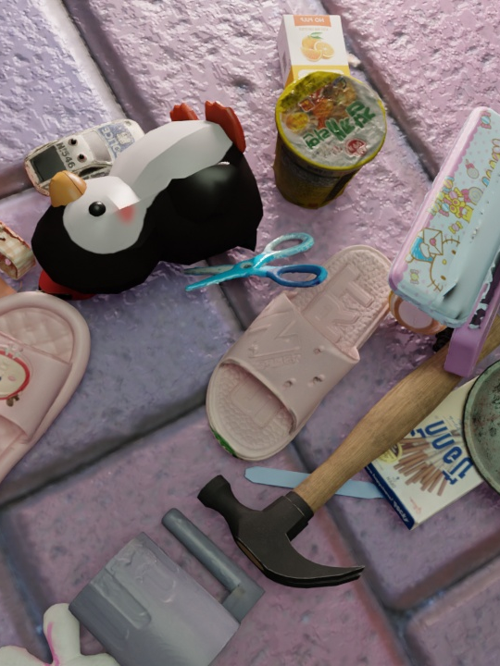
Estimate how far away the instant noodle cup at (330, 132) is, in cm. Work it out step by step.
Opposite edges: (319, 71), (319, 208)
Real span ≈ 12.5 cm
Span in pixels = 208 - 71 = 137 px
Focal length ≈ 850 px
Depth = focal length · real span / span in pixels = 850 · 12.5 / 137 = 77.6 cm
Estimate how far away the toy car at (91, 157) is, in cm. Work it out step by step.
Opposite edges: (27, 175), (144, 133)
Real span ≈ 11.2 cm
Span in pixels = √((144 - 27)² + (175 - 133)²) = 124 px
Depth = focal length · real span / span in pixels = 850 · 11.2 / 124 = 76.8 cm
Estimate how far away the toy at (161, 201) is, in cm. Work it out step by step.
Opposite edges: (31, 244), (252, 171)
Real span ≈ 19.5 cm
Span in pixels = √((252 - 31)² + (244 - 171)²) = 233 px
Depth = focal length · real span / span in pixels = 850 · 19.5 / 233 = 71.1 cm
